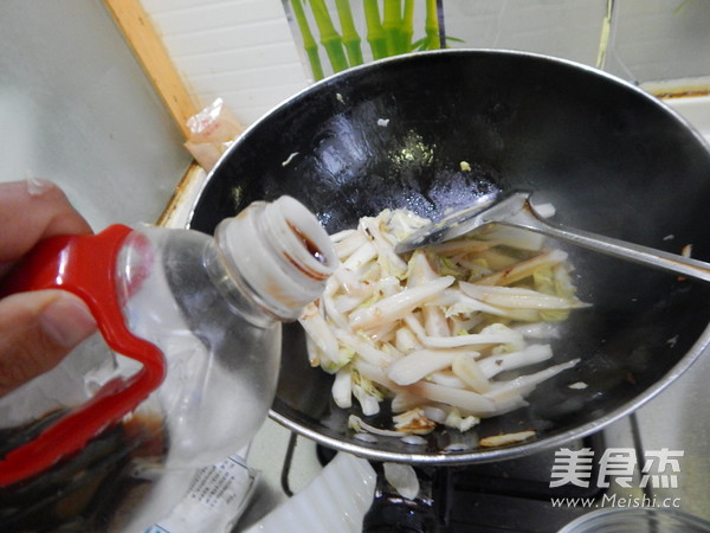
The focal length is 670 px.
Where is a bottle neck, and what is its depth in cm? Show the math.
Location: (277, 256)
Edges: (241, 212), (312, 300)
Size in pixels = √((312 − 241)² + (300 − 212)²) = 113 px
True size ≈ 3.9 cm
Depth = focal length × true size ÷ size in pixels = 670 × 3.9 ÷ 113 = 23.1 cm
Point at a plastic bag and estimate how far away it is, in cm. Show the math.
Location: (212, 133)
Edges: (199, 164), (224, 103)
Size in pixels = √((224 − 199)² + (164 − 103)²) = 66 px
True size ≈ 6.3 cm
Depth = focal length × true size ÷ size in pixels = 670 × 6.3 ÷ 66 = 64.0 cm
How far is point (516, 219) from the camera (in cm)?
39.2
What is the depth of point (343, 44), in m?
0.57
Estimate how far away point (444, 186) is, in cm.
48.0
